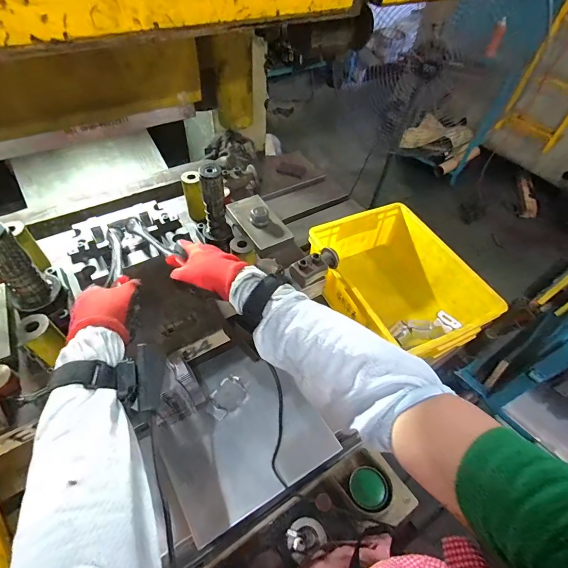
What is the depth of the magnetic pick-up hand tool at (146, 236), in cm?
52.2
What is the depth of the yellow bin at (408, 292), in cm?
73.7
